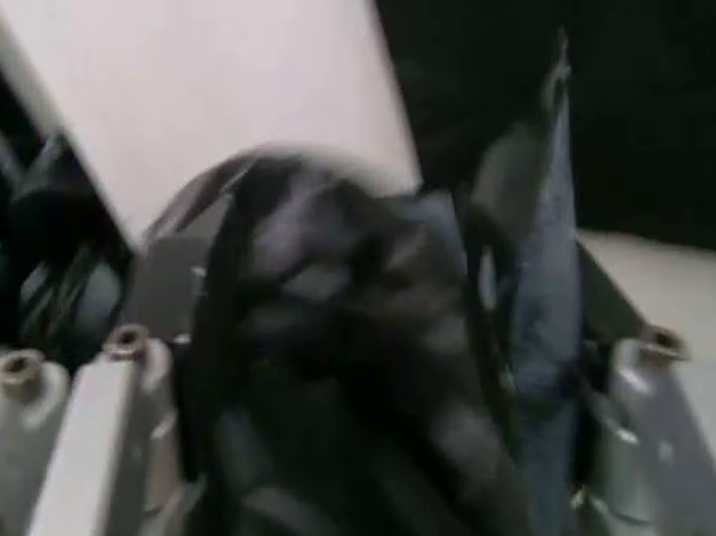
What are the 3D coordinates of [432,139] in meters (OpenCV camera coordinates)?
(0.069, -0.091, 0.489)

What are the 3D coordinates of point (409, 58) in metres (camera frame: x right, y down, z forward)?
(0.043, -0.137, 0.448)

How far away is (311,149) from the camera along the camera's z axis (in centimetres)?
61.1

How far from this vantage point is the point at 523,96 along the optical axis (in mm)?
435

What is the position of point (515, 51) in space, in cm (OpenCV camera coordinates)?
(12.4, -12.9, 41.8)

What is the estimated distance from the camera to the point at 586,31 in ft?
1.277

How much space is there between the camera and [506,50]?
1.374ft

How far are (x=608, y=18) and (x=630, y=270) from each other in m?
0.200

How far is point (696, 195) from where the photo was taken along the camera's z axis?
43.1cm

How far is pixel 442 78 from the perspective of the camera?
45.1 centimetres

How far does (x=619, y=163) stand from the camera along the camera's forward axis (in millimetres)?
441

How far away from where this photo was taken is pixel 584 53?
0.400 m

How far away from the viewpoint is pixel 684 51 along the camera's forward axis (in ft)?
1.226
